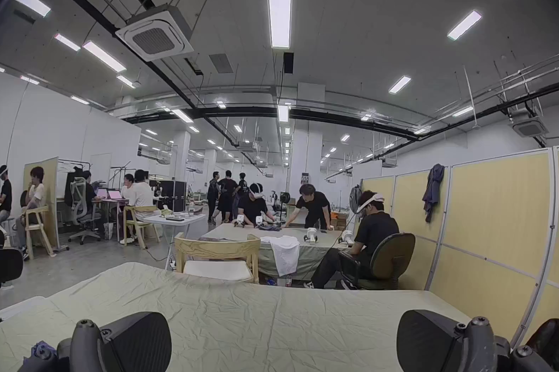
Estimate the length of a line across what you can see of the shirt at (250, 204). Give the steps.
Real size ≈ 42.6 cm
Edge pixels: (243, 195), (260, 215)
Apparent size = √((260 − 243)² + (215 − 195)²) = 26 px
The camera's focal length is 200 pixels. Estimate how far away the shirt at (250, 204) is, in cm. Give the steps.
Distance from the camera = focal length × real size / apparent size = 200 × 42.6 / 26 = 327.7 cm
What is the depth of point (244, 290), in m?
0.97
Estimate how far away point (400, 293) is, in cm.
101.1
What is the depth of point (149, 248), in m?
2.76
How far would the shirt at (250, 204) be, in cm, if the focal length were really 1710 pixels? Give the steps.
Distance from the camera = focal length × real size / apparent size = 1710 × 42.6 / 26 = 2801.8 cm
